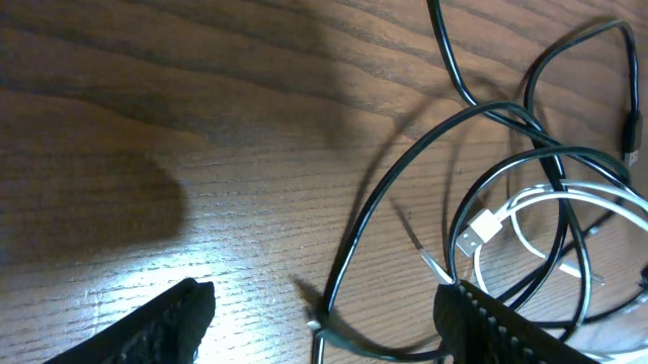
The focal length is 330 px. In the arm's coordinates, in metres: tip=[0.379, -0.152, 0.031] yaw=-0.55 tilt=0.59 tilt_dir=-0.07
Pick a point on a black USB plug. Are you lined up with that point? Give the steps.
Black USB plug: pixel (631, 143)
Going straight down, the gripper lands at: (271, 250)
Gap right in the picture ≈ 0.307 m
Gap up in the picture ≈ 0.035 m
Picture right, in the arm's axes = (cos(yaw), sin(yaw)) = (cos(-0.55), sin(-0.55)) = (0.853, -0.523)
Picture up, in the arm's axes = (-sin(yaw), cos(yaw)) = (0.523, 0.853)
Move = gap right · picture right + gap up · picture up = 0.307 · (0.853, -0.523) + 0.035 · (0.523, 0.853) = (0.280, -0.131) m
Goal = tip + move = (0.379, -0.152) + (0.280, -0.131) = (0.659, -0.283) m
Length of the move = √(0.280² + (-0.131)²) = 0.309 m
Lined up (within 0.02 m)? 0.309 ≥ 0.02, so no
